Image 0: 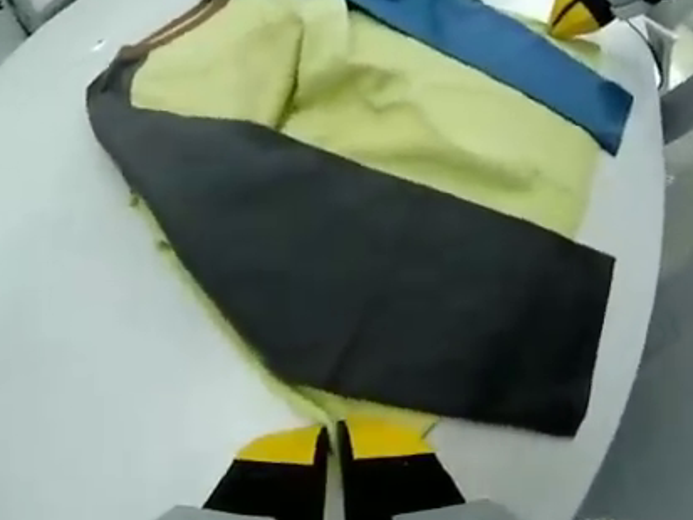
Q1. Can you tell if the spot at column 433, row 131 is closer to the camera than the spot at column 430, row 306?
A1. no

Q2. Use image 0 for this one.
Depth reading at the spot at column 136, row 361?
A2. roughly 13.7 centimeters

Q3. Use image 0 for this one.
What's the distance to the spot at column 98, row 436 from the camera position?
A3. roughly 12.0 centimeters

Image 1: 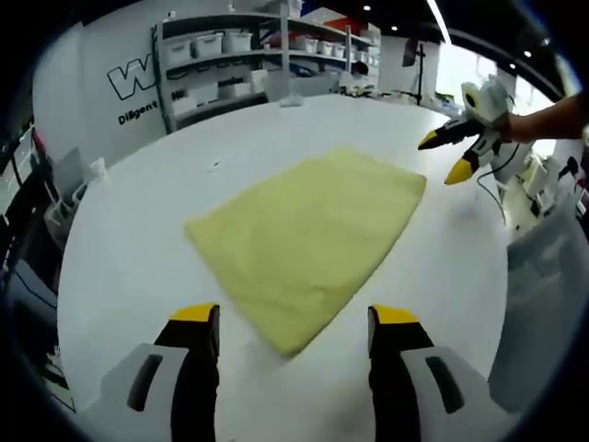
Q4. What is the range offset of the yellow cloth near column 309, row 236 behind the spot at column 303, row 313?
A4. roughly 6.8 centimeters

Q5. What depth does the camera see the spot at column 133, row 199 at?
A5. roughly 32.9 centimeters

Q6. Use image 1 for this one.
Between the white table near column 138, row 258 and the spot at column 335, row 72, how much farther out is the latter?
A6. roughly 253.9 centimeters

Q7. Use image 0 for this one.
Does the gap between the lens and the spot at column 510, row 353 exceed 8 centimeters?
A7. yes

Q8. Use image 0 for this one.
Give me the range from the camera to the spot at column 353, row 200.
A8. roughly 16.2 centimeters

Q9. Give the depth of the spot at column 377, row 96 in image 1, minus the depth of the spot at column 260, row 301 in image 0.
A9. 111.6 centimeters

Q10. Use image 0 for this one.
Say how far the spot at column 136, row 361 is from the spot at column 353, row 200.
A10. roughly 12.5 centimeters

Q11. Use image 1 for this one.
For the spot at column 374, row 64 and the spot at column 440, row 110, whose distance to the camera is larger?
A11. the spot at column 374, row 64

